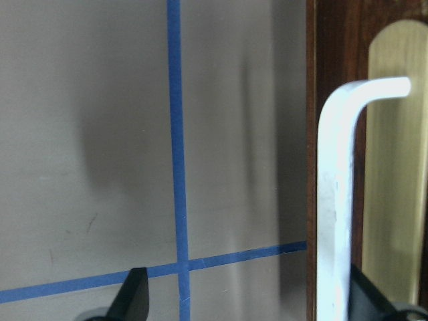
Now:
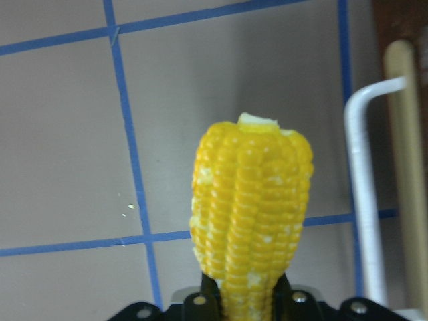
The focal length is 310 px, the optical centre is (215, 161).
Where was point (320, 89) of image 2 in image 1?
[143, 95]
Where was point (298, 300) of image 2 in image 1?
on the gripper
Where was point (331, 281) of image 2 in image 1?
out of view
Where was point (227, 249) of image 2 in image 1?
moved
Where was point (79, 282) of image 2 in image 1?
out of view
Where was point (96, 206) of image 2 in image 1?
out of view
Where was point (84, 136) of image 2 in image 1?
out of view
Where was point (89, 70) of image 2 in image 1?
out of view
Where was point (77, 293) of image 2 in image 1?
out of view
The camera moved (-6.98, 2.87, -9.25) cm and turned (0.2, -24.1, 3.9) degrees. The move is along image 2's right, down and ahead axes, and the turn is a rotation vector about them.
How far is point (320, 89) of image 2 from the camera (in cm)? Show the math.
Same point in image 1: (143, 95)
Lens distortion: small
Without the rotation = (143, 95) rotated by (-0.2, 24.1, -3.9) degrees = (271, 97)
Disparity in x = 271 − 320 = -49 px
Pixels from centre = 271 − 215 = 56 px
Depth = (focal length × move right − pixels from centre × move ahead) ÷ disparity = (310 × (-6.98) − 56 × (-9.25)) ÷ (-49) = (-2163.8 − (-518)) ÷ (-49) = -1645.8 ÷ (-49) = 33.6 cm
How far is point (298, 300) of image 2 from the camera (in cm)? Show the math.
Same point in image 1: it moves with the camera, so can't triangulate
Depth by eye ≈ 11.1 cm
